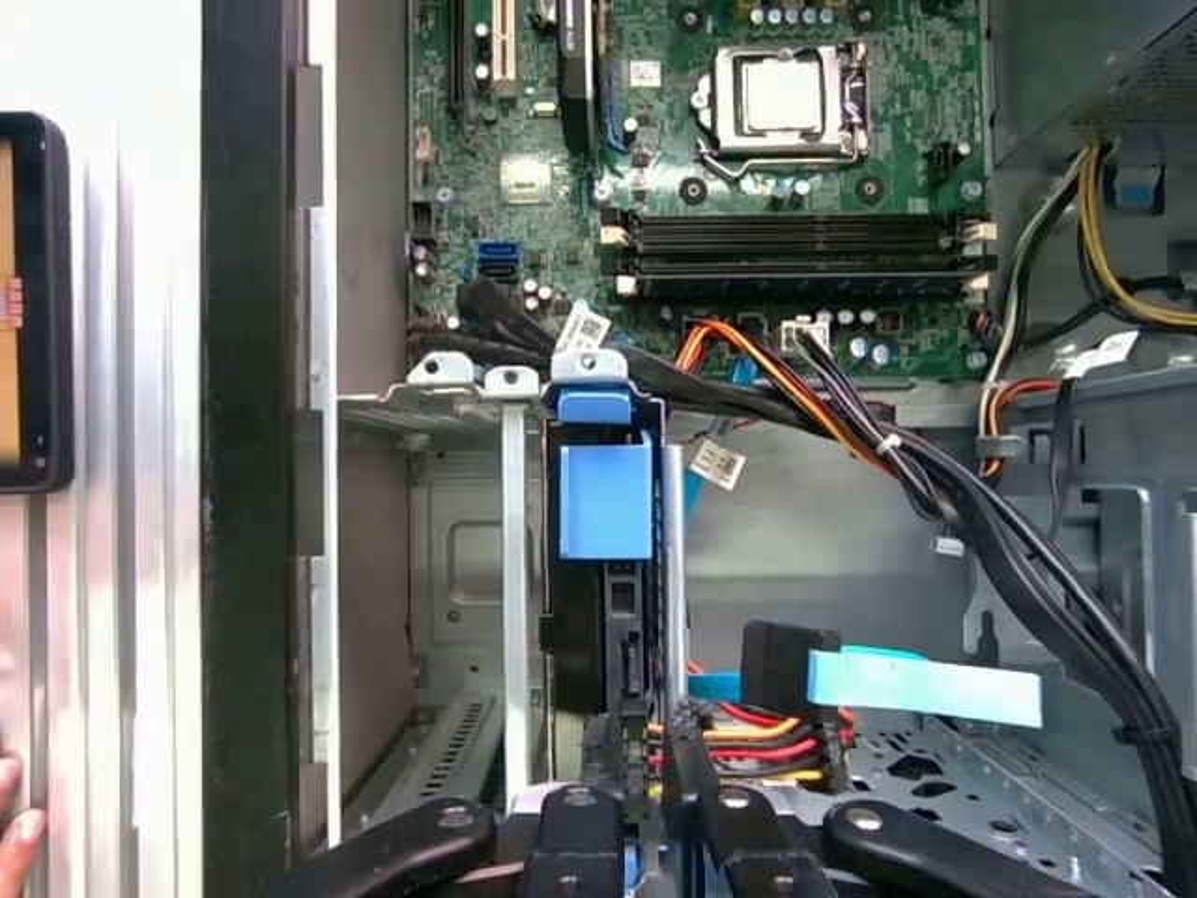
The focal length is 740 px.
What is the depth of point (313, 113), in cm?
16.0
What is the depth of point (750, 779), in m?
0.167
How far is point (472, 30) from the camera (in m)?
0.310
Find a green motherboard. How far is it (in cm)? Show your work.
Location: (496, 176)
Edges: (414, 189), (984, 189)
Apparent span = 984 - 414 = 570 px
Actual span ≈ 24.1 cm
Distance from the camera = focal length * actual span / apparent span = 740 * 24.1 / 570 = 31.3 cm
